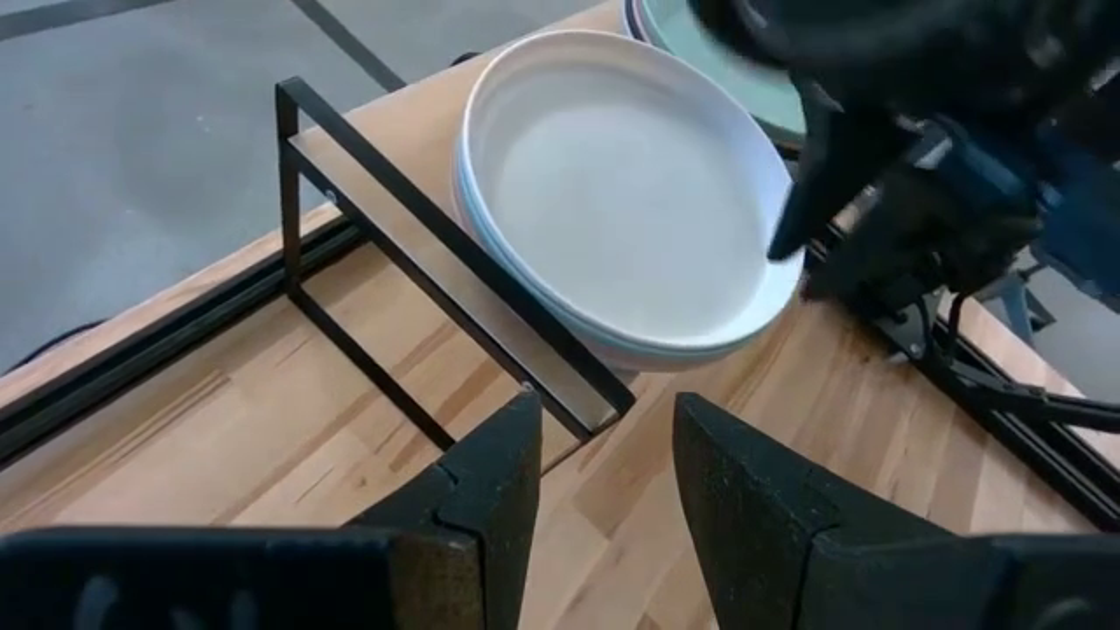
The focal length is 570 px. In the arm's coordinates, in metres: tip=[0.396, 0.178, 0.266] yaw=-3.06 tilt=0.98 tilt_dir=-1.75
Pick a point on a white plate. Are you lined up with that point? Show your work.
White plate: at (627, 175)
Where the gripper would land, going straight down: (415, 599)
Gap right in the picture ≈ 0.059 m
Gap up in the picture ≈ 0.184 m
Picture right, in the arm's axes = (cos(yaw), sin(yaw)) = (cos(-3.06), sin(-3.06)) = (-0.997, -0.082)
Picture up, in the arm's axes = (-sin(yaw), cos(yaw)) = (0.082, -0.997)
Move = gap right × picture right + gap up × picture up = 0.059 × (-0.997, -0.082) + 0.184 × (0.082, -0.997) = (-0.044, -0.188) m
Target = tip + move = (0.396, 0.178) + (-0.044, -0.188) = (0.352, -0.010) m
Length of the move = √((-0.044)² + (-0.188)²) = 0.193 m
Lined up (within 0.02 m)? 0.193 ≥ 0.02, so no
